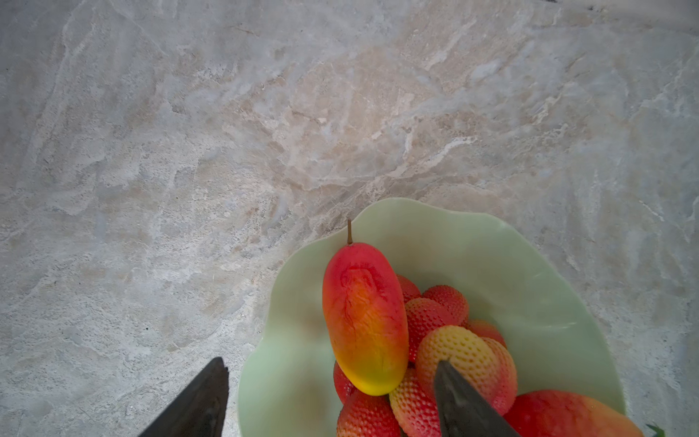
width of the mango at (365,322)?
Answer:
It's about 4.3 centimetres across.
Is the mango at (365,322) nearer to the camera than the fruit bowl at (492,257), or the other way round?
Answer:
The mango is the nearer one.
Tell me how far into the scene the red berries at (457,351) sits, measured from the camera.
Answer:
Depth: 11.8 centimetres.
